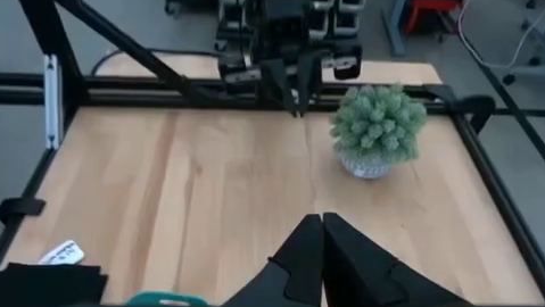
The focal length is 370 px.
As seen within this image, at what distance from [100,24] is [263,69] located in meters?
0.295

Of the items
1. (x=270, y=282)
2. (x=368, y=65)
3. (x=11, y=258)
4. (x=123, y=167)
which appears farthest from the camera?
(x=368, y=65)

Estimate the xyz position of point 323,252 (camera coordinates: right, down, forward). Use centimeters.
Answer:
(1.1, 2.1, 7.8)

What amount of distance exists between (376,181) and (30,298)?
49.9cm

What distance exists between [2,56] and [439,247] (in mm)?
2490

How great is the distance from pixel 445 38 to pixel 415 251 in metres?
2.455

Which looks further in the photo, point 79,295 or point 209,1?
point 209,1

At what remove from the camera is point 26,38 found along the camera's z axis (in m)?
2.267

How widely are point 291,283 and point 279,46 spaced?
16.54 inches

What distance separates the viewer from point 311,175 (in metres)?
0.597

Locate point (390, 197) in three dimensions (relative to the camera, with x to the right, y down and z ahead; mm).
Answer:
(188, 70, 575)

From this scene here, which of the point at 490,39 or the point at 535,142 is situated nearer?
the point at 535,142

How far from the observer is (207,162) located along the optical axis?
0.607m

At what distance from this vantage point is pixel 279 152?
0.629 m

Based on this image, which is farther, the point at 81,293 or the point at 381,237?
the point at 381,237

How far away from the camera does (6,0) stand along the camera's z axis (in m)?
2.554

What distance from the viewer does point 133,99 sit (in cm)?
68.2

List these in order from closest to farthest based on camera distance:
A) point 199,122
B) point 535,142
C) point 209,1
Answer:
point 199,122
point 535,142
point 209,1

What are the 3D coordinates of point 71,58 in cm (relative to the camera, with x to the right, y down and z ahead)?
(-33.5, -15.8, 62.3)

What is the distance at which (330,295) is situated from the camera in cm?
8.7

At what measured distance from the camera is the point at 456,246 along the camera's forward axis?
0.520 metres

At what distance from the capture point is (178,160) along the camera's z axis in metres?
0.604

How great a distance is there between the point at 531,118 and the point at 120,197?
222.8 cm
